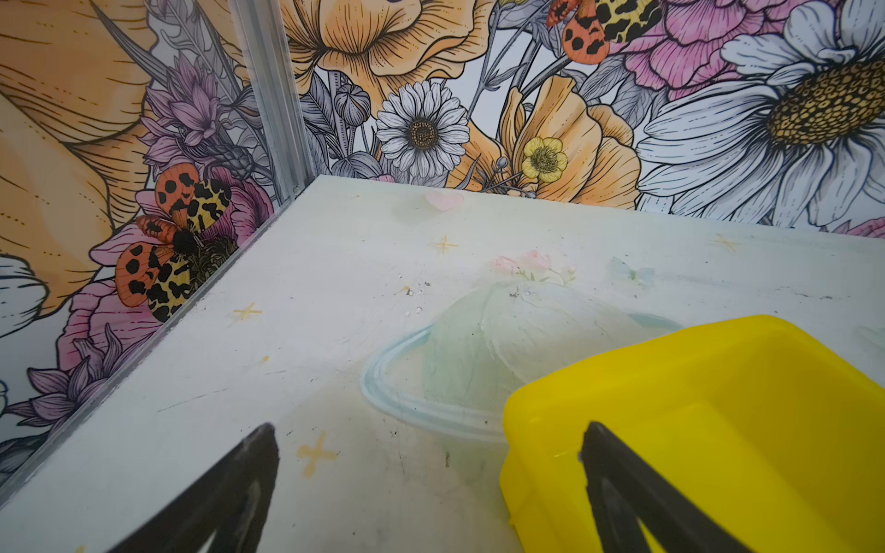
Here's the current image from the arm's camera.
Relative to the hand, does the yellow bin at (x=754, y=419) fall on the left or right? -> right
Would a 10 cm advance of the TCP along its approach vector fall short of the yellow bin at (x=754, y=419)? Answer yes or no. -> no
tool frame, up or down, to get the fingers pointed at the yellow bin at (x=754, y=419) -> down
